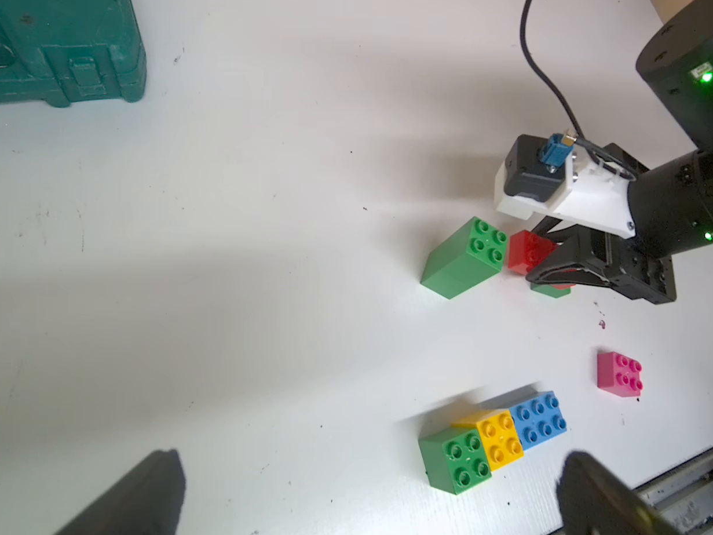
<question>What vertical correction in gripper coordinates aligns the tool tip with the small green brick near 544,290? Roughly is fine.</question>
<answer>Down by 11 centimetres.</answer>
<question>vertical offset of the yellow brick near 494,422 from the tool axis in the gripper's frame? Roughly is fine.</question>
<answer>Down by 14 centimetres.</answer>
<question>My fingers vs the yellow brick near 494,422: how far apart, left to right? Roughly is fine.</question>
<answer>Right by 9 centimetres.</answer>
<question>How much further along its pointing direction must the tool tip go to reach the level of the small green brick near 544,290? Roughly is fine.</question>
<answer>26 centimetres.</answer>
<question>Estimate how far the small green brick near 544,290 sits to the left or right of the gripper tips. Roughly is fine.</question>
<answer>Right by 17 centimetres.</answer>
